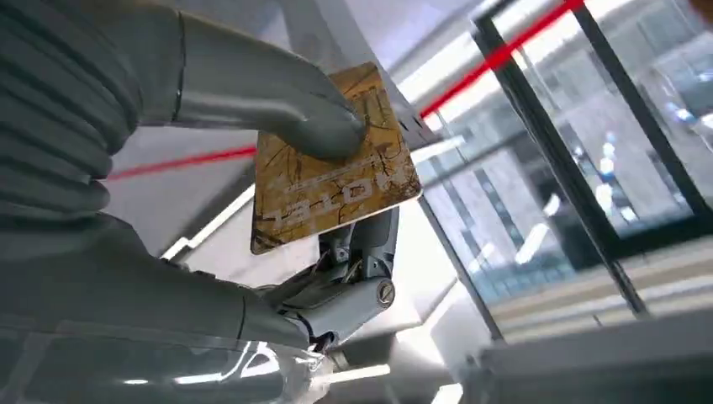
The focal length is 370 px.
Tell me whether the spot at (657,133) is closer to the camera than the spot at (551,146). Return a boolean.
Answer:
true
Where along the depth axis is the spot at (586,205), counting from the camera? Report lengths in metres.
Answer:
~2.67 m
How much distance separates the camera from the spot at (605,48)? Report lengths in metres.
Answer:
~2.39 m
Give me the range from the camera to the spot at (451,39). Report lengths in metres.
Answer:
~2.64 m
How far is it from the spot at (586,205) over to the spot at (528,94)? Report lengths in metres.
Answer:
~0.93 m
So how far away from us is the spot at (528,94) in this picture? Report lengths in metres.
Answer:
~2.72 m
